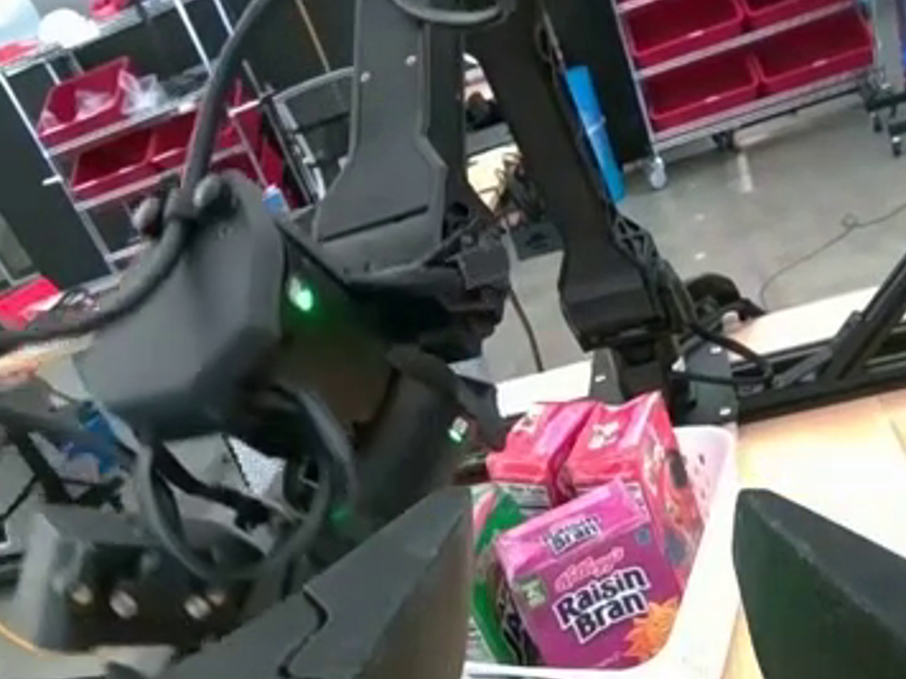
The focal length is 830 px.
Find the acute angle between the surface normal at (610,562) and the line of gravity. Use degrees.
about 80°
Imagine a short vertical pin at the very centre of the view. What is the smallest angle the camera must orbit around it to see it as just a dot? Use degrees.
about 70°
